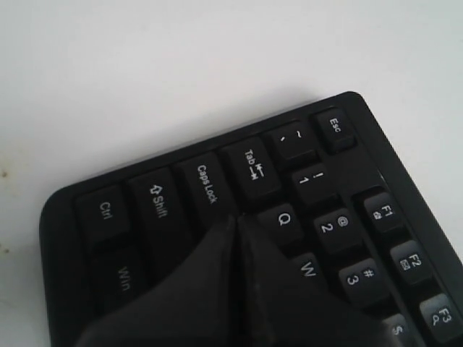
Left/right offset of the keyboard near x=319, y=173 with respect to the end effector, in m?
0.03 to the right

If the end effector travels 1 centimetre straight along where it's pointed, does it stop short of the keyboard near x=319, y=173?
yes

